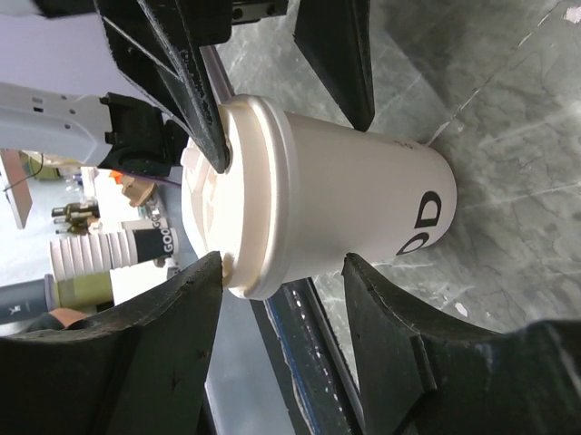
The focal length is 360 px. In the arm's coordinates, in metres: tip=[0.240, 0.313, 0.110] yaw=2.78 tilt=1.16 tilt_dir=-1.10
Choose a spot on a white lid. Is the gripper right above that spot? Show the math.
White lid: at (237, 213)
Spot straight below the gripper: (428, 232)
Gap right in the picture ~ 0.006 m (measured parallel to the ground, though from here the point appears left of the landing spot)
Gap up in the picture ~ 0.024 m
Picture right, in the arm's axes = (cos(yaw), sin(yaw)) = (cos(2.78), sin(2.78)) = (-0.935, 0.354)
Picture up, in the arm's axes = (-sin(yaw), cos(yaw)) = (-0.354, -0.935)
Move = gap right * picture right + gap up * picture up = 0.006 * (-0.935, 0.354) + 0.024 * (-0.354, -0.935) = (-0.014, -0.020) m
Goal = tip + move = (0.240, 0.313) + (-0.014, -0.020) = (0.226, 0.293) m
Distance to move = sqrt((-0.014)**2 + (-0.020)**2) = 0.024 m
Lined up (within 0.02 m)? 0.024 >= 0.02, so no
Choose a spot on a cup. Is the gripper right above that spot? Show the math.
Cup: at (313, 190)
Spot straight below the gripper: (428, 232)
Gap right in the picture ~ 0.017 m (measured parallel to the ground, though from here the point appears left of the landing spot)
Gap up in the picture ~ 0.031 m
Picture right, in the arm's axes = (cos(yaw), sin(yaw)) = (cos(2.78), sin(2.78)) = (-0.935, 0.354)
Picture up, in the arm's axes = (-sin(yaw), cos(yaw)) = (-0.354, -0.935)
Move = gap right * picture right + gap up * picture up = 0.017 * (-0.935, 0.354) + 0.031 * (-0.354, -0.935) = (-0.027, -0.023) m
Goal = tip + move = (0.240, 0.313) + (-0.027, -0.023) = (0.213, 0.290) m
Distance to move = sqrt((-0.027)**2 + (-0.023)**2) = 0.035 m
Lined up (within 0.02 m)? 0.035 >= 0.02, so no
